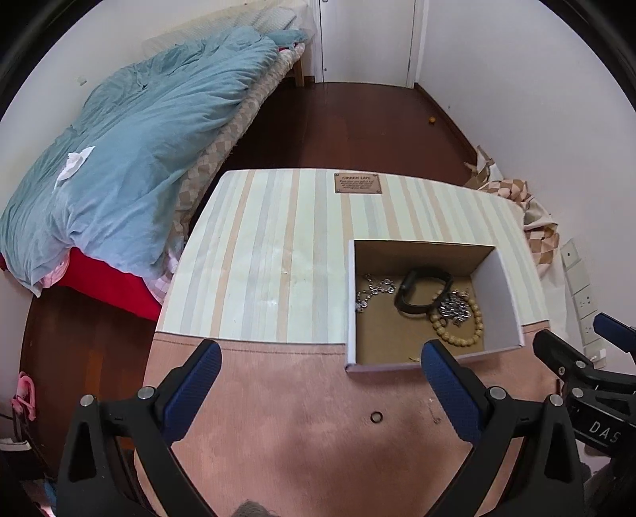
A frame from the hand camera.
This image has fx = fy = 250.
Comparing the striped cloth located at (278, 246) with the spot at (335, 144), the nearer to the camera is the striped cloth located at (278, 246).
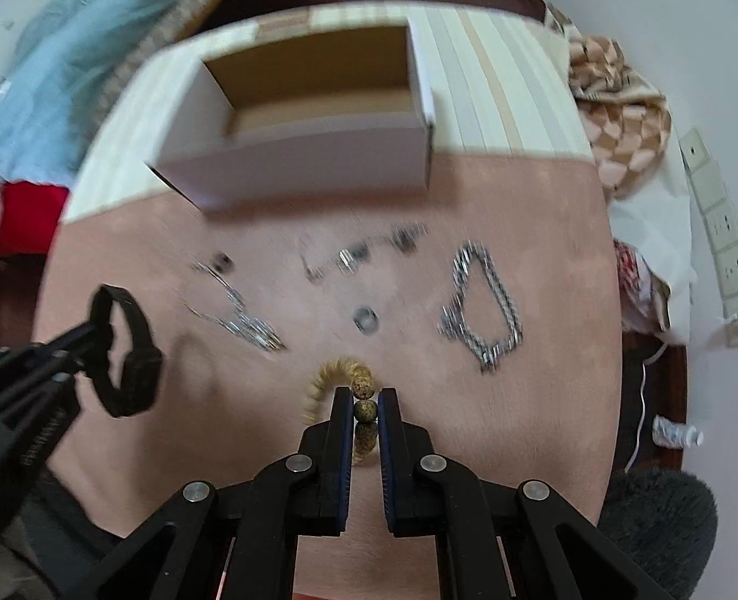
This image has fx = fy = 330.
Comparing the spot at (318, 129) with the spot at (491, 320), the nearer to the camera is the spot at (318, 129).
